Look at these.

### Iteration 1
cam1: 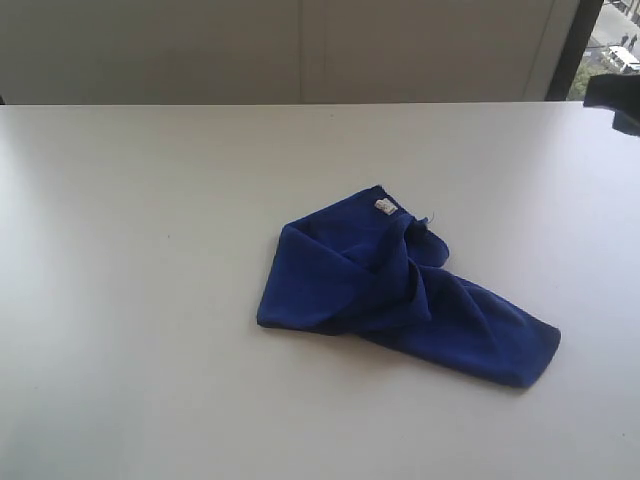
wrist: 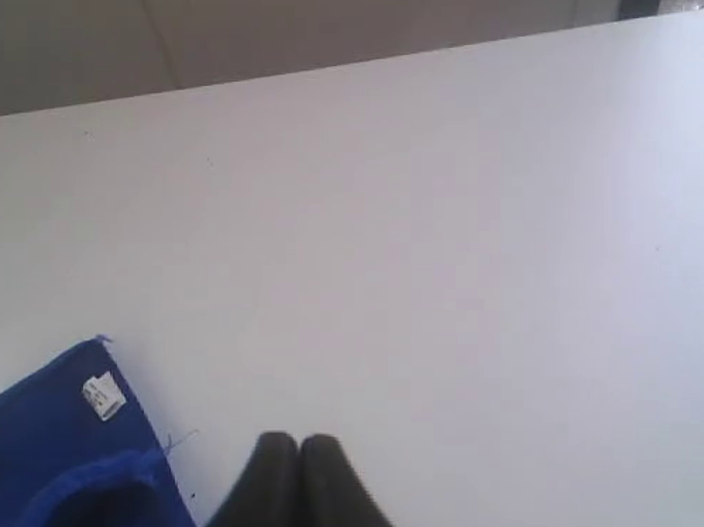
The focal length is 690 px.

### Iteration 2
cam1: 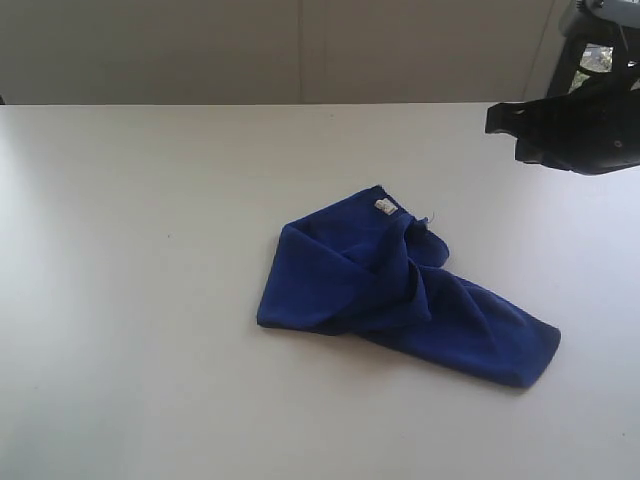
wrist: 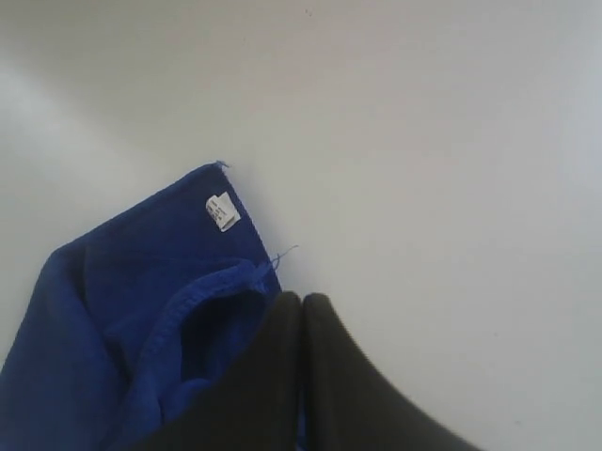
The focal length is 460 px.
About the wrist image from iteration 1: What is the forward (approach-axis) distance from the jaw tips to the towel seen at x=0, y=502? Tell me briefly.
About 229 mm along the axis.

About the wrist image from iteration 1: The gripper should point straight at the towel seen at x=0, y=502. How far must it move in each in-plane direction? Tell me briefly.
161 mm left and 167 mm down, then it's aligned.

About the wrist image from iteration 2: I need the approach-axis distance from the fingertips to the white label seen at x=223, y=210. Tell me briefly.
Approx. 212 mm.

